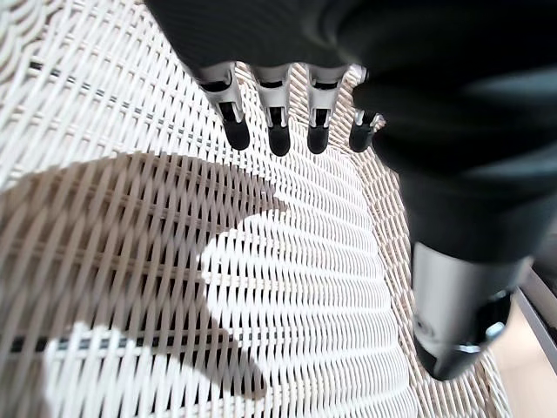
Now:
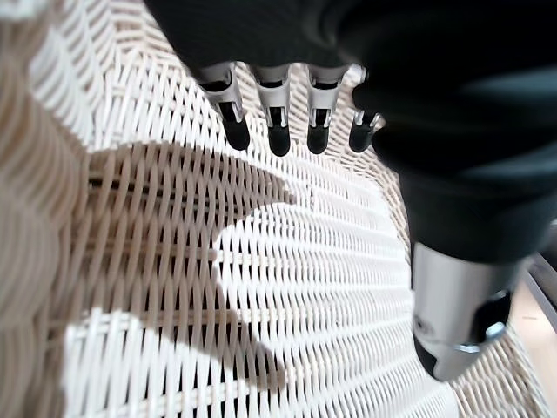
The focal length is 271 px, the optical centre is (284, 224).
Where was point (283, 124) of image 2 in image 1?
on the gripper
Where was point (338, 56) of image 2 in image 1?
on the gripper
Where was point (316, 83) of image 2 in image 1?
on the gripper
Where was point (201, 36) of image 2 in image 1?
on the gripper
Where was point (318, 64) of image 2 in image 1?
on the gripper
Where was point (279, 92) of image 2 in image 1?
on the gripper
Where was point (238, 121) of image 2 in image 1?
on the gripper
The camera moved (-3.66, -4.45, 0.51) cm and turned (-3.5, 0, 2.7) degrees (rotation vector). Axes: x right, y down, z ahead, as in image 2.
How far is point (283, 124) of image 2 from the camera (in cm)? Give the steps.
Same point in image 1: it moves with the camera, so can't triangulate
Estimated depth ≈ 14.3 cm
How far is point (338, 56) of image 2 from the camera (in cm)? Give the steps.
Same point in image 1: it moves with the camera, so can't triangulate
Estimated depth ≈ 6.8 cm
